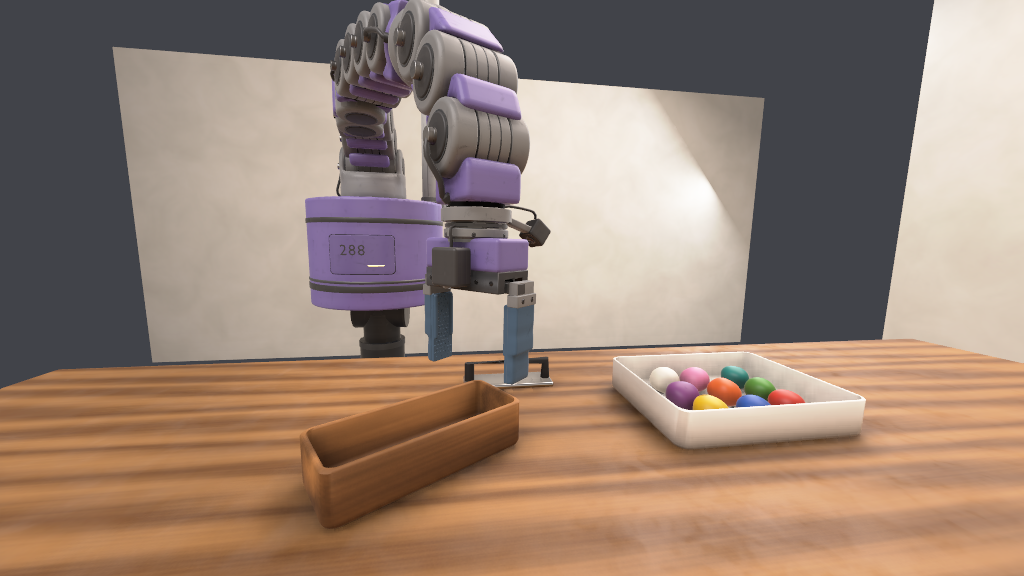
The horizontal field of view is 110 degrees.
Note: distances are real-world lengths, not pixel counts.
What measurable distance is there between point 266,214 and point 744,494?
352.7 centimetres

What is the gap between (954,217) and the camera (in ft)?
6.726

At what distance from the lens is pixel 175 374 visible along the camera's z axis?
644 millimetres

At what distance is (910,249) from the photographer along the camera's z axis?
88.58 inches

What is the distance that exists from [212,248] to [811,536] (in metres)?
3.792

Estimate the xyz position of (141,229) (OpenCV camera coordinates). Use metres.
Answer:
(-2.901, -0.458, 2.851)

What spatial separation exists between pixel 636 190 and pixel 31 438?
11.870 ft

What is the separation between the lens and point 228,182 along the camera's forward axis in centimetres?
289.7

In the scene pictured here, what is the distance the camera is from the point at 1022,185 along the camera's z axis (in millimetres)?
1803

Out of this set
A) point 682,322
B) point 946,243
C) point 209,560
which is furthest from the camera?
point 682,322

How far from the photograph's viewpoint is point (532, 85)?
10.317ft

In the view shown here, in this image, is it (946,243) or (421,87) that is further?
(946,243)

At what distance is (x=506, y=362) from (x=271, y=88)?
3539mm

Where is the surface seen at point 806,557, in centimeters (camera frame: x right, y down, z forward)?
(23.1, 21.2, 28.6)

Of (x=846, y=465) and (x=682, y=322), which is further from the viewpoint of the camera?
(x=682, y=322)

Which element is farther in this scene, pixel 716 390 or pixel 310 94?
pixel 310 94

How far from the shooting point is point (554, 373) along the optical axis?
2.199 feet

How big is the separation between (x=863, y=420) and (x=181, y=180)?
13.111 ft

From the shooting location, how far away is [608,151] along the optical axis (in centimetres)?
332.2

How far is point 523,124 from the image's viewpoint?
0.346 m

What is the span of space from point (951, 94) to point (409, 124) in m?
3.491

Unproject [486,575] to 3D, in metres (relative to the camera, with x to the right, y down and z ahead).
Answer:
(-0.019, 0.211, 0.268)

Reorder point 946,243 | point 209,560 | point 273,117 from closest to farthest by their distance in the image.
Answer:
point 209,560
point 946,243
point 273,117
